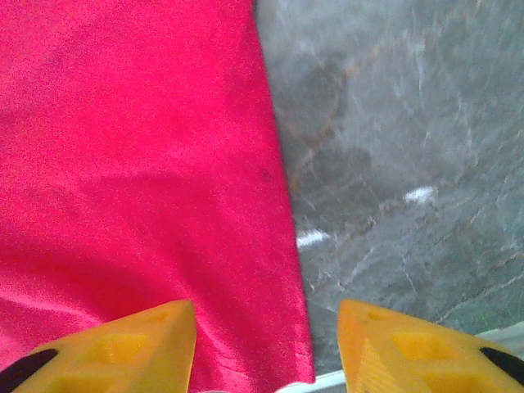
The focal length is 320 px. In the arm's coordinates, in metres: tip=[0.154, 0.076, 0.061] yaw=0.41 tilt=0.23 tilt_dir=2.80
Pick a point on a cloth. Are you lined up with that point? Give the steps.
Cloth: pixel (144, 200)
Going straight down, the gripper lands at: (284, 245)
Gap right in the image ≈ -0.060 m
Gap up in the image ≈ 0.018 m
Image right, in the arm's axes = (cos(yaw), sin(yaw)) = (cos(0.41), sin(0.41)) = (0.917, 0.399)
Image up, in the arm's axes = (-sin(yaw), cos(yaw)) = (-0.399, 0.917)
Move = gap right × image right + gap up × image up = -0.060 × (0.917, 0.399) + 0.018 × (-0.399, 0.917) = (-0.062, -0.007) m
Target = tip + move = (0.154, 0.076) + (-0.062, -0.007) = (0.092, 0.069) m
Distance to move = √((-0.062)² + (-0.007)²) = 0.062 m
Lined up (within 0.02 m)? 0.062 ≥ 0.02, so no
